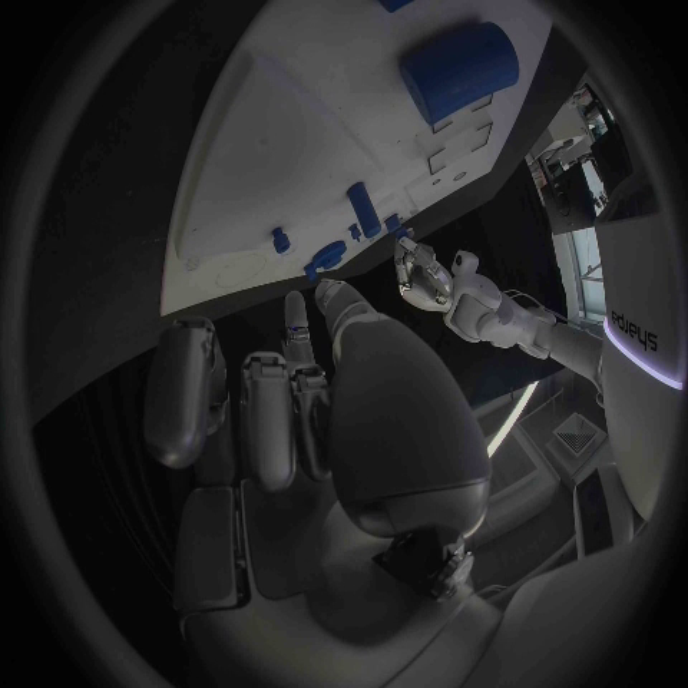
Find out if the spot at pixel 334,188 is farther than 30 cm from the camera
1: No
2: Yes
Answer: 1
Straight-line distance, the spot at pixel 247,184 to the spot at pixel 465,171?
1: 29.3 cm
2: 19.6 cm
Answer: 1
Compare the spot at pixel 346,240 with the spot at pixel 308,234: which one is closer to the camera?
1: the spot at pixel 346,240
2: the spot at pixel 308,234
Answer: 2
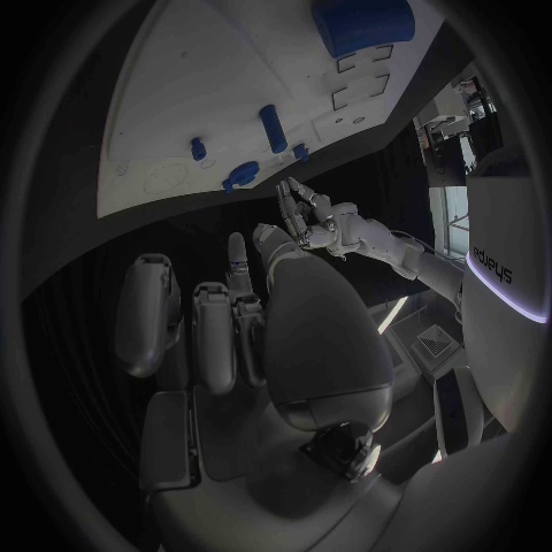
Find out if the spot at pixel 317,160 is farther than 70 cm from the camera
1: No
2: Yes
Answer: 1
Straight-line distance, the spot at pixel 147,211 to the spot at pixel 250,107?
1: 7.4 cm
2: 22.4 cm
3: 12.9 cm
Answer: 2
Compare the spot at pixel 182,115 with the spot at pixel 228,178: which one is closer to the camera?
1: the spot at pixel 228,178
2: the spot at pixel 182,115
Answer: 2
